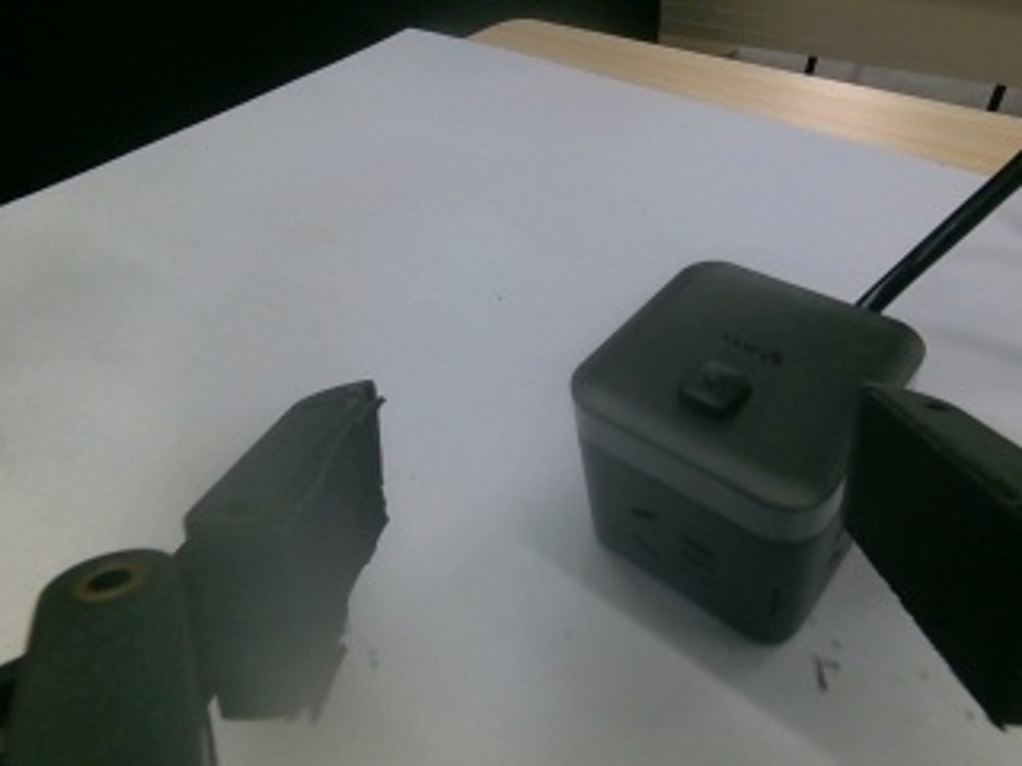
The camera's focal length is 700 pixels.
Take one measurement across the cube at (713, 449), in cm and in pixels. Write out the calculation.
True span ≈ 7.6 cm
Edges: (661, 578), (782, 282)
Span in pixels = √((782 - 661)² + (578 - 282)²) = 320 px
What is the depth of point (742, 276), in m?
0.168
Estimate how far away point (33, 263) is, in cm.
34.1
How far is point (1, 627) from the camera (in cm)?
19.4
